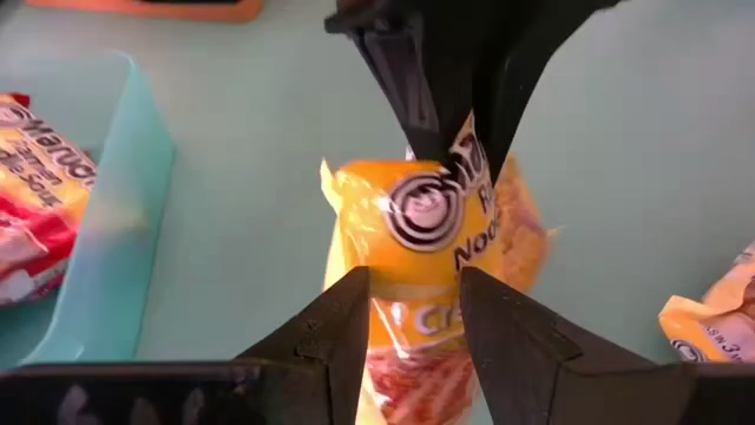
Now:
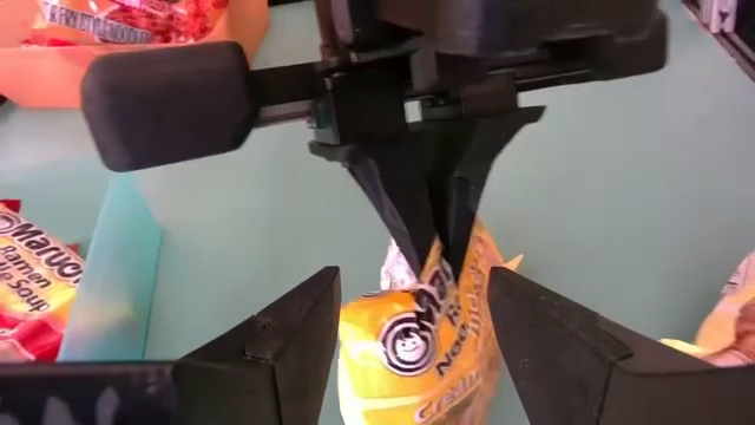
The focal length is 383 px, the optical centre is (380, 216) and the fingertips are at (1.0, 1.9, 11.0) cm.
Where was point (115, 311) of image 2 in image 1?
[127, 217]
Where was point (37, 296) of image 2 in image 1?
[48, 192]
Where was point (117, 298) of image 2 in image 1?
[129, 206]
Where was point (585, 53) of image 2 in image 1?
out of view
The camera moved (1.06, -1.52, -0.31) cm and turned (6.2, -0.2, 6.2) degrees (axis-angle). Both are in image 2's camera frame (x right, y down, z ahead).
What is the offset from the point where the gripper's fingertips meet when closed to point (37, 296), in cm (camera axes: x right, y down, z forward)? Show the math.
In image 1: (48, 192)
Lens distortion: small
With the camera's turn undone = (48, 192) rotated by (-6.2, 0.2, -6.2) degrees = (51, 269)
Shift in y = 269 - 296 = -27 px
Pixels from centre = 269 - 216 = 53 px
Depth = (focal length · move down - pixels from centre · move ahead) / shift = (383 · (-1.52) - 53 · (-0.31)) / (-27) = (-582.16 - (-16.43)) / (-27) = -565.73 / (-27) = 21.0 cm
Right of the camera ≈ -19.1 cm
Down from the camera ≈ 4.5 cm
From the fingertips = (right, down, depth) - fingertips = (-19.1, 4.5, 21.0) - (1.0, 1.9, 11.0) = (-20.1, 2.6, 10.0) cm
If I closed now, would that point be between the fingertips? no
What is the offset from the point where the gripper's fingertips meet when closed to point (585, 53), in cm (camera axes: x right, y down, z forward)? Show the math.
In image 1: out of view, so can't triangulate
Depth by eye ≈ 13.8 cm
Right of the camera = (x - centre x) · depth / focal length = (585 - 380) · 13.8 / 383 = 7.4 cm
Down from the camera = (y - centre y) · depth / focal length = (53 - 216) · 13.8 / 383 = -5.9 cm
From the fingertips = (right, down, depth) - fingertips = (7.4, -5.9, 13.8) - (1.0, 1.9, 11.0) = (6.4, -7.8, 2.8) cm
If I closed now, would that point be between the fingertips? no
